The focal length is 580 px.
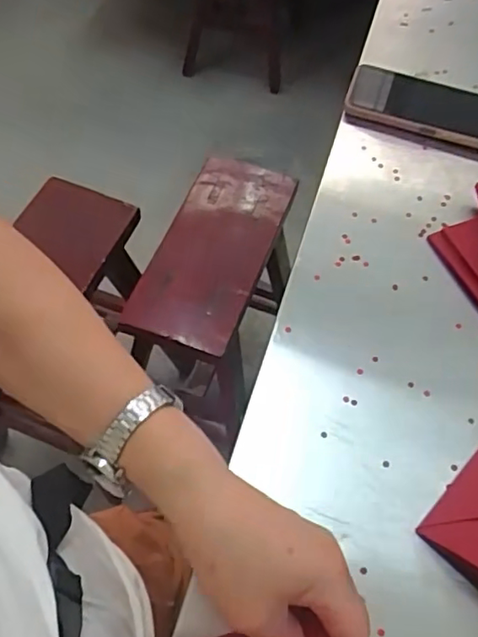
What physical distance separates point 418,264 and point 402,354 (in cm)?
10.1

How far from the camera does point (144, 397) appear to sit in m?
0.30

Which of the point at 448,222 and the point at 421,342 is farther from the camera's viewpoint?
the point at 448,222

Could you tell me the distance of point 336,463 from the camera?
437 millimetres

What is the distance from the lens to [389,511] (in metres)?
0.42

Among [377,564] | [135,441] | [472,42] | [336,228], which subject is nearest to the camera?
[135,441]

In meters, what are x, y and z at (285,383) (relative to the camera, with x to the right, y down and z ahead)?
(0.037, 0.052, 0.463)

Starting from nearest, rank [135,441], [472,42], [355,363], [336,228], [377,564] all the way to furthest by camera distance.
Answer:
[135,441]
[377,564]
[355,363]
[336,228]
[472,42]

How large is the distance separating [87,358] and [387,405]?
26.2cm

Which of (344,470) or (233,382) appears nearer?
(344,470)

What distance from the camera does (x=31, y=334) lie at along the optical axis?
0.30m

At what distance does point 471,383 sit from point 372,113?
30.9 cm

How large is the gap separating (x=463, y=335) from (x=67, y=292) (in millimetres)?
342

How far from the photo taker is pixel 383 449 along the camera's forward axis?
0.45 m

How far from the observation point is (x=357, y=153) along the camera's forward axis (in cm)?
60.1

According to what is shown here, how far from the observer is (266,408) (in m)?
0.45

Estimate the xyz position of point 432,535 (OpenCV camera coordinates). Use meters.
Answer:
(0.137, 0.154, 0.406)

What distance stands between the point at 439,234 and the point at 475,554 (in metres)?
0.29

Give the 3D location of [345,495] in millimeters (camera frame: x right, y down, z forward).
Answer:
(78, 130, 424)

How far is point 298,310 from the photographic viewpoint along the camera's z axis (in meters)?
0.50

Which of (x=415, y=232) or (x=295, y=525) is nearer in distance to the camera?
(x=295, y=525)

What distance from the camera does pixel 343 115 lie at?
625 mm

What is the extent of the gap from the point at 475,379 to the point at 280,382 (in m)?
0.16
